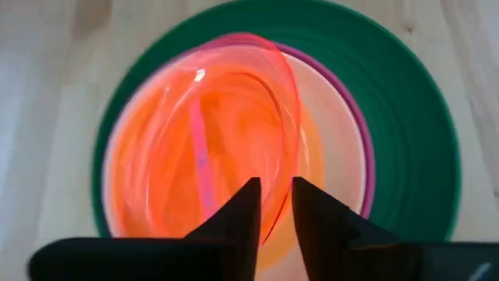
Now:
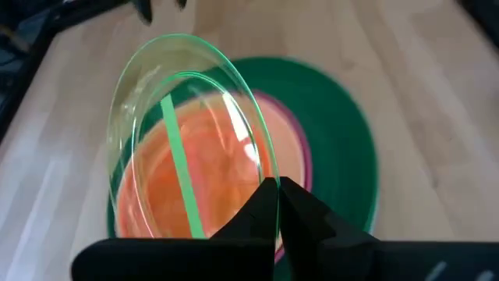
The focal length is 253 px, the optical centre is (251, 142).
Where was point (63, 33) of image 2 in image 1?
out of view
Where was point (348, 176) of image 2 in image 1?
[414, 181]
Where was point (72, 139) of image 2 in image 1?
[16, 73]
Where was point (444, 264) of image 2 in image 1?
on the gripper
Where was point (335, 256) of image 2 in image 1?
on the gripper
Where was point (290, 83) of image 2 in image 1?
[344, 41]
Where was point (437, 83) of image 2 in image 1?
out of view
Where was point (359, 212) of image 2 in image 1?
[429, 230]
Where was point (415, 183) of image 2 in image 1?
[481, 190]
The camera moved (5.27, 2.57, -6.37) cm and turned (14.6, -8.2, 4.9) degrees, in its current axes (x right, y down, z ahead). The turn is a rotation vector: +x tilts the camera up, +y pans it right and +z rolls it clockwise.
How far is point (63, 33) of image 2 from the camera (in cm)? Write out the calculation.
In image 1: out of view, so can't triangulate
Depth by eye ≈ 57.1 cm
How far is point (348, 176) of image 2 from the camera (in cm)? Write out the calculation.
In image 1: (414, 181)
Lens distortion: small
Corrected for the turn = (414, 181) rotated by (-14.6, 8.2, -4.9) degrees = (493, 241)
Disparity in x = 493 - 348 = 145 px
Pixels from centre = 493 - 251 = 242 px
Depth = (focal length × move right - pixels from centre × move ahead) / disparity = (253 × 5.27 - 242 × (-6.37)) / 145 = (1333.31 - (-1541.54)) / 145 = 2874.85 / 145 = 19.8 cm
